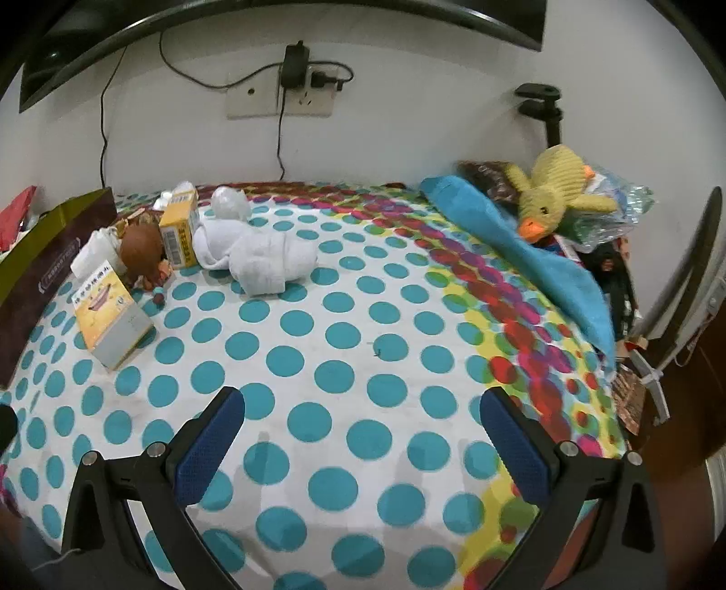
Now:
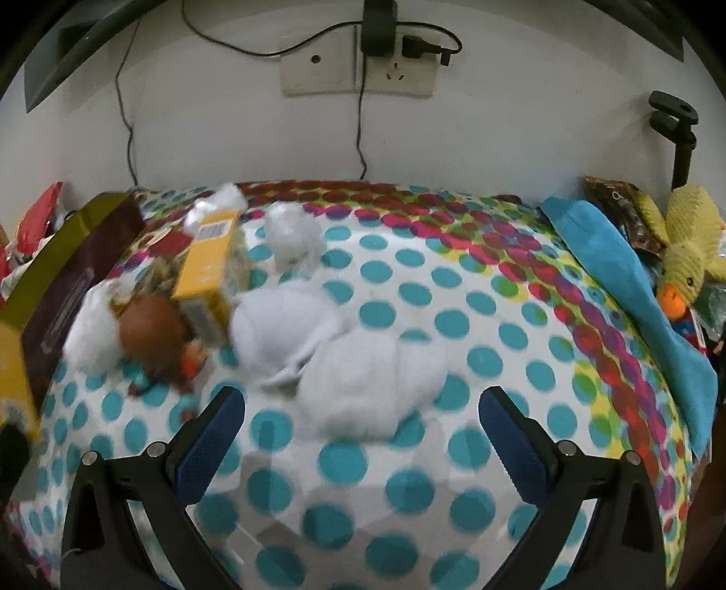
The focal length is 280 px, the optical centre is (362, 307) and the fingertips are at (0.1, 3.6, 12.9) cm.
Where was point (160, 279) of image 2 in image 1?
[145, 224]
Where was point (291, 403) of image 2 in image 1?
[226, 285]
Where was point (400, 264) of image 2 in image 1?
[300, 222]
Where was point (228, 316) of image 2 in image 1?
[190, 237]
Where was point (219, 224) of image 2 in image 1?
[183, 196]
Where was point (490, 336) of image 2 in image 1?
[357, 251]
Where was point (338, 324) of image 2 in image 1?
[253, 234]
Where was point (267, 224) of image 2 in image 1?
[214, 198]
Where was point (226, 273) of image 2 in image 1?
[190, 216]
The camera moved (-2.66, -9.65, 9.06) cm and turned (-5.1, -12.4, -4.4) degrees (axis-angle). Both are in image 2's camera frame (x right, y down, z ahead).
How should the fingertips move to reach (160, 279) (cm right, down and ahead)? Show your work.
Match in image 1: (145, 224)
Lens distortion: too large to triangulate
Depth ≈ 14.2 cm
Right of the camera ≈ -12.8 cm
Down from the camera ≈ -1.8 cm
From the fingertips = (right, down, depth) - fingertips = (-12.8, -1.8, 14.2) - (0.1, 3.6, 12.9) = (-12.9, -5.4, 1.3) cm
Would the fingertips close on that exact spot? no
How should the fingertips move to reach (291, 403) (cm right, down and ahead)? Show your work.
Match in image 1: (226, 285)
Lens distortion: small
With the camera's turn undone = (226, 285) rotated by (5.1, 12.4, 4.4) degrees = (296, 255)
Disparity in y = 255 - 403 = -148 px
Pixels from centre = 255 - 307 = -52 px
Depth = (focal length · move down - pixels from centre · move ahead) / disparity = (280 · (-9.65) - (-52) · 9.06) / (-148) = (-2702 - (-471.12)) / (-148) = -2230.88 / (-148) = 15.1 cm
Right of the camera ≈ -4.1 cm
Down from the camera ≈ 5.5 cm
From the fingertips = (right, down, depth) - fingertips = (-4.1, 5.5, 15.1) - (0.1, 3.6, 12.9) = (-4.2, 1.9, 2.2) cm
Would the fingertips close on that exact spot? no
